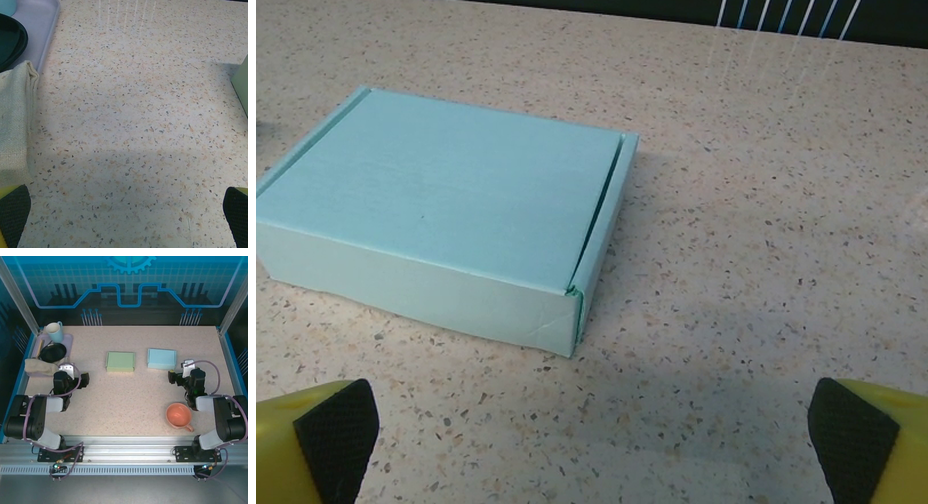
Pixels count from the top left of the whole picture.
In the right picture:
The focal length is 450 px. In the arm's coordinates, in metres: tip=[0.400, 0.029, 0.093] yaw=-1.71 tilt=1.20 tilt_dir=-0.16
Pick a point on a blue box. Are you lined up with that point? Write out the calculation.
Blue box: pixel (435, 215)
Spot straight below the gripper: (579, 498)
Error right in the image ≈ -0.061 m
Error up in the image ≈ 0.092 m
Image right, in the arm's axes = (cos(yaw), sin(yaw)) = (cos(-1.71), sin(-1.71)) = (-0.139, -0.990)
Image up, in the arm's axes = (-sin(yaw), cos(yaw)) = (0.990, -0.139)
Move = error right · image right + error up · image up = -0.061 · (-0.139, -0.990) + 0.092 · (0.990, -0.139) = (0.100, 0.048) m
New position = tip + move = (0.400, 0.029) + (0.100, 0.048) = (0.500, 0.077) m
Length of the move = √(0.100² + 0.048²) = 0.111 m
Lined up (within 0.02 m)? 0.111 ≥ 0.02, so no
